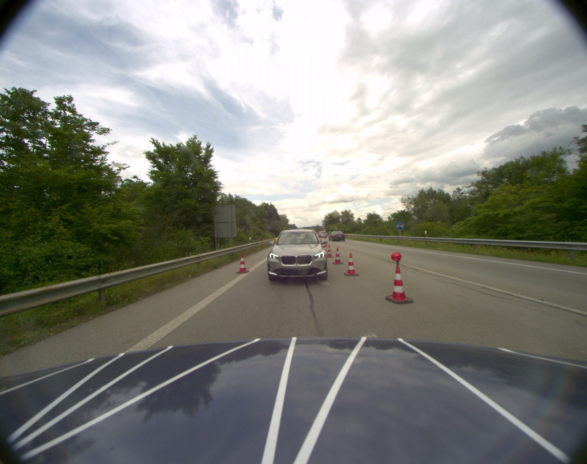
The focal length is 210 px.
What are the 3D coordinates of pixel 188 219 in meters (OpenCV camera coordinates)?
(-8.04, -1.12, 15.58)

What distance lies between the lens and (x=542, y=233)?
11.8 m

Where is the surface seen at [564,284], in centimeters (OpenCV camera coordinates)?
(736, 136, 561)

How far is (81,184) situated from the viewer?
6975 millimetres

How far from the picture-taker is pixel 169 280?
22.6 ft

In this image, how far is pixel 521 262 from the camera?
887cm

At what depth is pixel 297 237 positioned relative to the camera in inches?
287

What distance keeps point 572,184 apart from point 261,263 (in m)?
19.6

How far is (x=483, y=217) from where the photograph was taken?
14869mm

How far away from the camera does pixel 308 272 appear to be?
221 inches

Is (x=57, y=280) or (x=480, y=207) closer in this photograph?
(x=57, y=280)

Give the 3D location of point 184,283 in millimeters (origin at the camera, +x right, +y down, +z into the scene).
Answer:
(-3733, 1685, 7016)

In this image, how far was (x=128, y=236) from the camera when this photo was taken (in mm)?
7465

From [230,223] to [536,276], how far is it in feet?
50.9

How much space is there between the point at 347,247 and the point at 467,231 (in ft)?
34.1

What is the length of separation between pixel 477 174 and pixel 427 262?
261ft

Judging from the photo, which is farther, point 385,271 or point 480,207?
point 480,207

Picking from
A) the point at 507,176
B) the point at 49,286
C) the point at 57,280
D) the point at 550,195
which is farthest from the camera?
the point at 507,176

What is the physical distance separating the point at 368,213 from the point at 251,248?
2265 inches

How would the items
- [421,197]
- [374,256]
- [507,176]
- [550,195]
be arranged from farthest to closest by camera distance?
[507,176], [421,197], [550,195], [374,256]

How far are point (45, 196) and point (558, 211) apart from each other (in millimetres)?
25385

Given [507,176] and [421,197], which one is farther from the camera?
[507,176]

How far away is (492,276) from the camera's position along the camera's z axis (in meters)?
6.67
